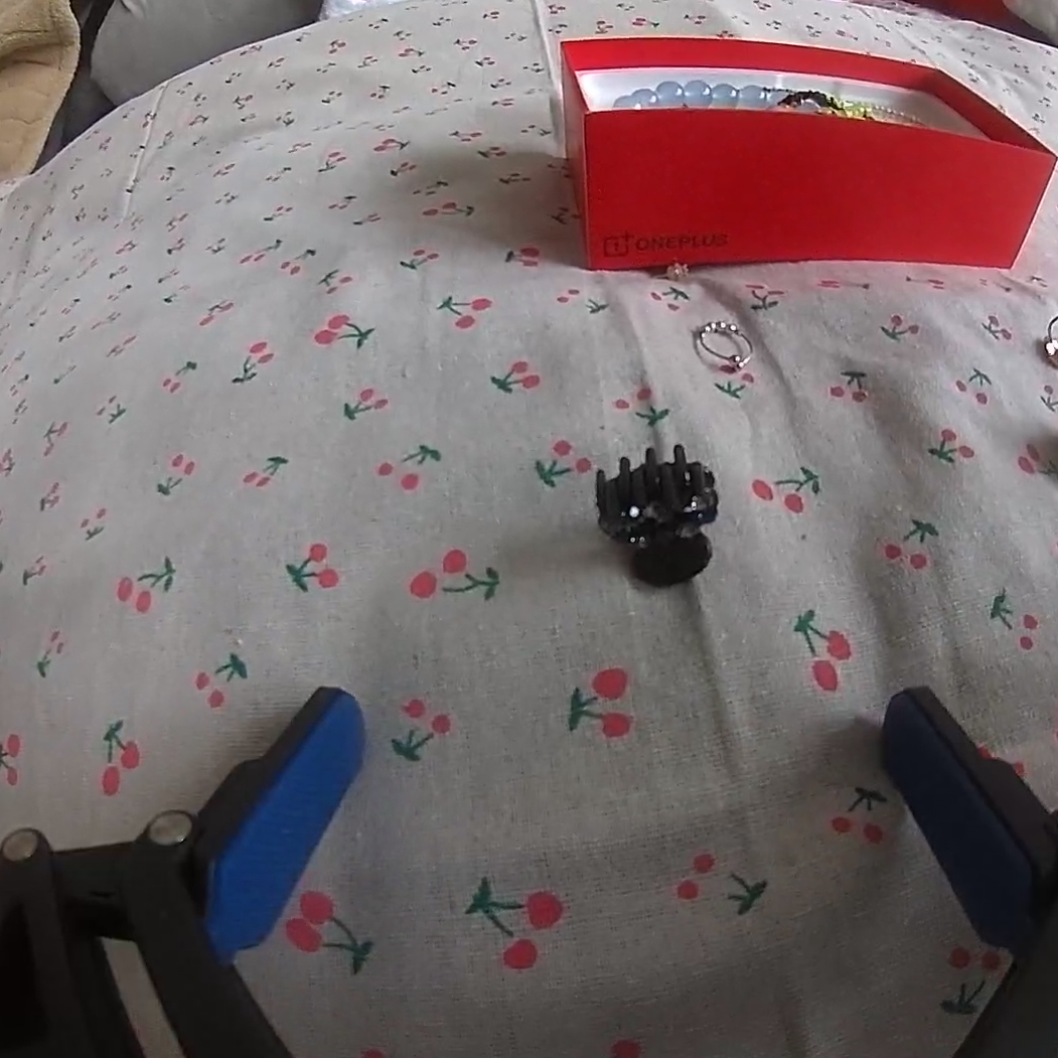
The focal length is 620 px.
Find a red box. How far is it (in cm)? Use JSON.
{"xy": [670, 184], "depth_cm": 16.8}
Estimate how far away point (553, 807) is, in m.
0.096
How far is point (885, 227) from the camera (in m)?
0.187
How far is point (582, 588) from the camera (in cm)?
12.3
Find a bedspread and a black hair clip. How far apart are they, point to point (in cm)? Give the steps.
Bedspread: pixel (262, 407), depth ≈ 14.9 cm
Black hair clip: pixel (658, 507), depth ≈ 11.7 cm
Offset in the image plane ≈ 10.9 cm
Depth offset = 14.9 − 11.7 = 3.2 cm
Straight-line distance = √(offset in the image plane² + depth offset²) = √(10.9² + 3.2²) = 11.4 cm
